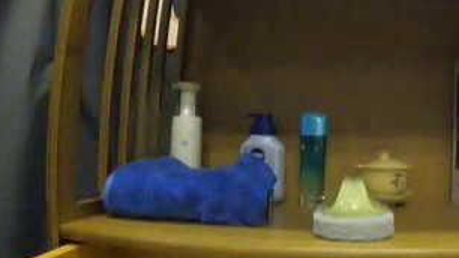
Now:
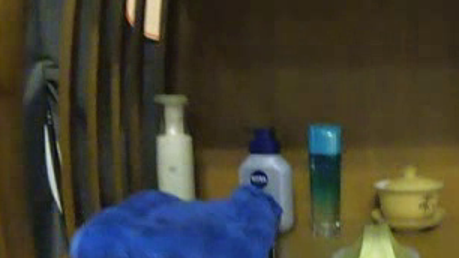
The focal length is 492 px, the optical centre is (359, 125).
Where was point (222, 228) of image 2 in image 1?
[232, 175]
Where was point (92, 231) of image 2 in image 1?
[123, 173]
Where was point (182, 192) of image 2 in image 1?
[191, 162]
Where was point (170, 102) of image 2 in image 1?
[186, 88]
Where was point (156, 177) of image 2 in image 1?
[170, 149]
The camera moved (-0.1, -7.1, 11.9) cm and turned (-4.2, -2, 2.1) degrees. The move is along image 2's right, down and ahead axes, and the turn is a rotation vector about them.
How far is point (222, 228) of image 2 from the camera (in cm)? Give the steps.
In image 1: (232, 175)
Lens distortion: too large to triangulate
Depth ≈ 39.5 cm
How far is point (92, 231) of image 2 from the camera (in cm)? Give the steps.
In image 1: (123, 173)
Lens distortion: too large to triangulate
Depth ≈ 36.3 cm
